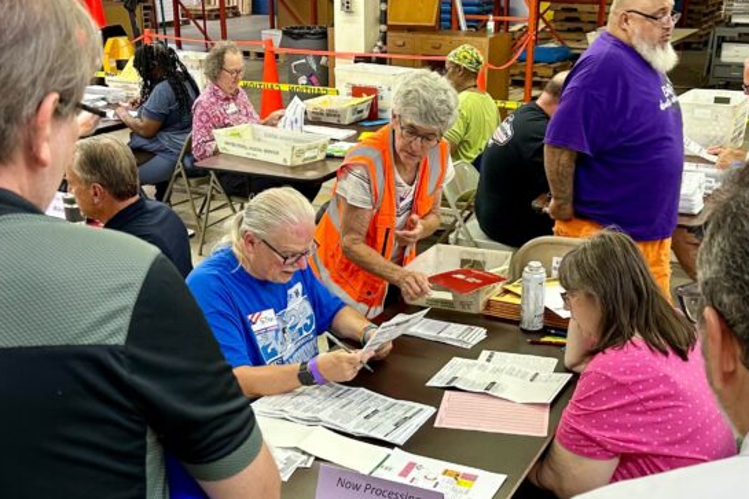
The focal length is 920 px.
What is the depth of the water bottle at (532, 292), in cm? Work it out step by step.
Endpoints: (534, 260), (531, 333)
True span ≈ 24.8 cm
Span in pixels = √((534 − 531)² + (333 − 260)²) = 73 px
Distance from the camera = focal length × true span / span in pixels = 920 × 24.8 / 73 = 312.5 cm
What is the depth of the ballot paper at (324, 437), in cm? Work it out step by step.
Endpoints: (252, 405), (373, 471)
True span ≈ 35.3 cm
Span in pixels = √((373 − 252)² + (471 − 405)²) = 138 px
Distance from the camera = focal length × true span / span in pixels = 920 × 35.3 / 138 = 235.3 cm
